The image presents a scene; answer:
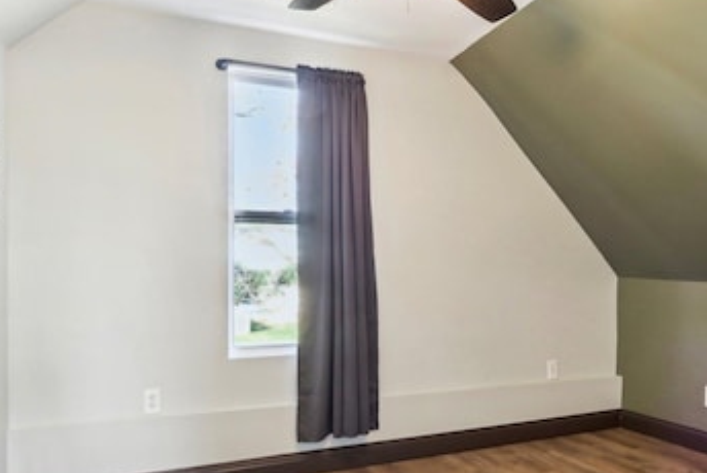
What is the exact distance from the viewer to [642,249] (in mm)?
3891

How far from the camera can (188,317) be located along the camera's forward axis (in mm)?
3431

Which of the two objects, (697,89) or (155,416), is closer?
(697,89)

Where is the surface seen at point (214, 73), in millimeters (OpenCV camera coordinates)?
(-699, -853, 3554)

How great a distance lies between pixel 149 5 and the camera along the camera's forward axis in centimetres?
339

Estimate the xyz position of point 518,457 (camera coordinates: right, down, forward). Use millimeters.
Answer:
(1033, 1382, 3696)

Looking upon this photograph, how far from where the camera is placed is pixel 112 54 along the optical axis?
11.2ft

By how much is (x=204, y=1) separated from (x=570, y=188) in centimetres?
240

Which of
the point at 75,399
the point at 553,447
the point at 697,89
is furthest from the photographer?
the point at 553,447

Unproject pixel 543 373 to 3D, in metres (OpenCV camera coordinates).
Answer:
(1.33, 0.96, 4.15)

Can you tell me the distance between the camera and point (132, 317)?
335cm

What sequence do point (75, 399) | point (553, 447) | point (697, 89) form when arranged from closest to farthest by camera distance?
point (697, 89) < point (75, 399) < point (553, 447)

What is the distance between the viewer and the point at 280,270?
3.66 metres

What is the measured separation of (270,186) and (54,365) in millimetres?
1375

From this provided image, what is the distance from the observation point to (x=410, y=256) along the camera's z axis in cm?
384

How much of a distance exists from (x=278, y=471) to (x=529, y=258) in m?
2.09

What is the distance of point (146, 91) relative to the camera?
11.3 feet

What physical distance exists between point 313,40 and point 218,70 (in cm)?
55

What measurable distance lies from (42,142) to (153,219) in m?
0.57

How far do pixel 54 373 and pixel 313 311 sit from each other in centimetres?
124

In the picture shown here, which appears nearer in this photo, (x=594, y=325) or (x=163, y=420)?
(x=163, y=420)

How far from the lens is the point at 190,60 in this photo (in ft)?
11.5
